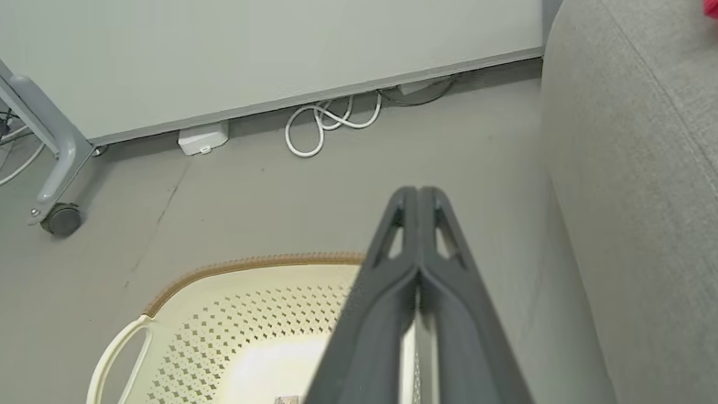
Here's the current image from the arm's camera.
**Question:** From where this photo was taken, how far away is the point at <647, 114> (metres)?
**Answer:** 0.257 metres

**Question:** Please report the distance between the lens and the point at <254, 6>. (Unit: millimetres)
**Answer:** 734 millimetres

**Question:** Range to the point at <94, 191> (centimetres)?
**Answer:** 97.6 centimetres

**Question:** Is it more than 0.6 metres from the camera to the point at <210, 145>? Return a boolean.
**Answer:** True

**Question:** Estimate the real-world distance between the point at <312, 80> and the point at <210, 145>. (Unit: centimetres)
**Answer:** 27.4 centimetres

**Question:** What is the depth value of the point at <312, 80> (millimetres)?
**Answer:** 832 millimetres

